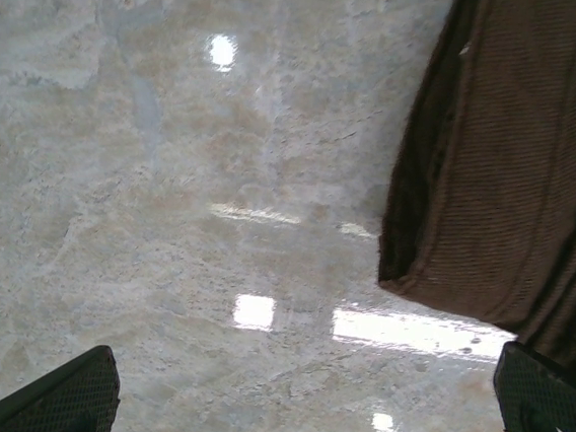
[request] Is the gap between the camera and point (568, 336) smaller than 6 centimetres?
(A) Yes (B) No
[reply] (B)
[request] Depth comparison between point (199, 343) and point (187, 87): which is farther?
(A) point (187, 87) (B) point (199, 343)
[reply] (B)
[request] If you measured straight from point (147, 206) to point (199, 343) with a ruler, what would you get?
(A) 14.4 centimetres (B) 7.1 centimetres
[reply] (B)
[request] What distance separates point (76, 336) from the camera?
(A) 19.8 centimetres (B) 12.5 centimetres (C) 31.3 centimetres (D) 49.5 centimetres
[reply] (A)
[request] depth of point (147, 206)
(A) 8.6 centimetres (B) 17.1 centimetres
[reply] (B)
